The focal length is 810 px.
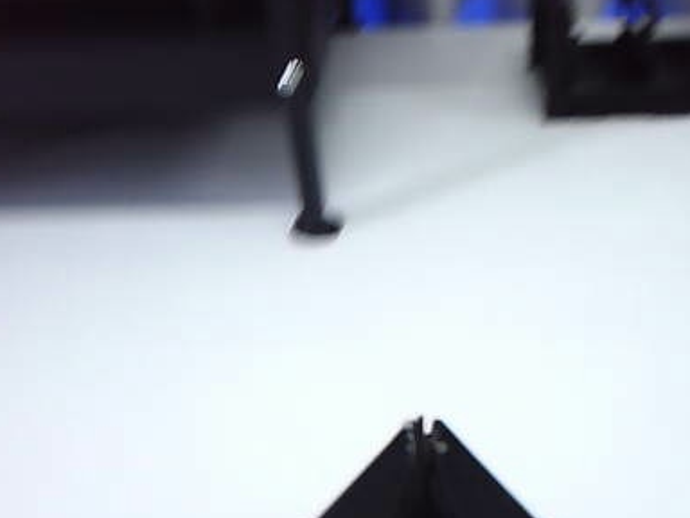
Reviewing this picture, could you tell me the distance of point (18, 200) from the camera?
1.688 feet

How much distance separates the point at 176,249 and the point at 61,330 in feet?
0.258

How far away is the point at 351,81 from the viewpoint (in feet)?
2.126

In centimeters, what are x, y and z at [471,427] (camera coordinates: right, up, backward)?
(5.1, -6.7, -32.1)

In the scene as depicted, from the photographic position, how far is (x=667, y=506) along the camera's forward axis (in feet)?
0.917

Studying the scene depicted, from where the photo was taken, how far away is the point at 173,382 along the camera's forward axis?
0.361 metres

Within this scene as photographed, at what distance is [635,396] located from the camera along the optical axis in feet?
1.074

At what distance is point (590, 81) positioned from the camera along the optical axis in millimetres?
561

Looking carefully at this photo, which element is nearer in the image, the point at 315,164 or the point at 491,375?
the point at 491,375

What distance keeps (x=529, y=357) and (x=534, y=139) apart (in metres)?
0.228

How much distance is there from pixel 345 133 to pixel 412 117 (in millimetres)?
52

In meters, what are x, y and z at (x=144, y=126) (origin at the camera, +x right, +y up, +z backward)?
(-0.140, 0.093, -0.595)

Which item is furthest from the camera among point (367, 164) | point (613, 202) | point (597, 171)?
point (367, 164)

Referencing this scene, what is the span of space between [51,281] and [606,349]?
0.919ft

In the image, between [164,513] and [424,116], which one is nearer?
[164,513]

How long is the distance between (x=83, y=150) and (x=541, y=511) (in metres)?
0.409

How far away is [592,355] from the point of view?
35.0cm

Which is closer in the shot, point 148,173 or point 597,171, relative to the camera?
point 597,171

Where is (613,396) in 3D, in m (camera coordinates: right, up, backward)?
(0.111, -0.057, -0.327)

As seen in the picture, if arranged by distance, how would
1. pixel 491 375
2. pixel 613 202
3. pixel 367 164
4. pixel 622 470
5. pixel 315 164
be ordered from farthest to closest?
pixel 367 164 → pixel 613 202 → pixel 315 164 → pixel 491 375 → pixel 622 470

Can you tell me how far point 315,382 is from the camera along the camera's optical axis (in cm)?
35.2

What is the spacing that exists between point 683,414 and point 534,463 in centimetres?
6.7

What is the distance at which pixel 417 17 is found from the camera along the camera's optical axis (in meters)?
0.763
